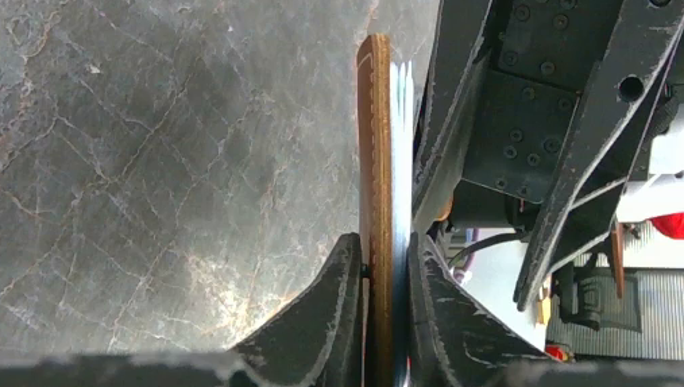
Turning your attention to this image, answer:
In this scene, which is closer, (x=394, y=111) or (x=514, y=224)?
(x=394, y=111)

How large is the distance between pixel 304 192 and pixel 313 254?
1.38 inches

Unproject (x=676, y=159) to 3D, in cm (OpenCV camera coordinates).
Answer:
(21.0, -2.1, 34.6)

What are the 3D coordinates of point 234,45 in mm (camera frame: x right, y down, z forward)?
(-49, -68, 270)

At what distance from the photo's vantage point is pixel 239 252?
0.271 m

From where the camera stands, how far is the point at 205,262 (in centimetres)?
25.0

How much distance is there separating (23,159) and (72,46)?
42 mm

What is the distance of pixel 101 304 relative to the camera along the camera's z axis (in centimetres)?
20.6

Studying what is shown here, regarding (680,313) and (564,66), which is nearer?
(564,66)

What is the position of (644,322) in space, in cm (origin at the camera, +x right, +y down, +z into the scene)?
(206.3, 88.4, 382.5)

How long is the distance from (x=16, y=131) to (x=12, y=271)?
4.1 cm

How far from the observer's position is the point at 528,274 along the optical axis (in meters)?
0.174

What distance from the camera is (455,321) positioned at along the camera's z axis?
0.289ft

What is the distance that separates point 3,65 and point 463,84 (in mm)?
144

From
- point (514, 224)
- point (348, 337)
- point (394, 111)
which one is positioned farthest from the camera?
point (514, 224)

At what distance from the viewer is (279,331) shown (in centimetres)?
8.7

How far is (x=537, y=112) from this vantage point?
226mm

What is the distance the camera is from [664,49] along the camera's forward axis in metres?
0.183

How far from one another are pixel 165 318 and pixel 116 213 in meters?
0.047

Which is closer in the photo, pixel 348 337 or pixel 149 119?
pixel 348 337

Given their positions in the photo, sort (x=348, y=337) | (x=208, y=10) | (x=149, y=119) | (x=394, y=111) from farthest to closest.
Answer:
1. (x=208, y=10)
2. (x=149, y=119)
3. (x=394, y=111)
4. (x=348, y=337)

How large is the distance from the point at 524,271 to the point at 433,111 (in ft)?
0.208

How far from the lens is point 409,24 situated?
466 mm
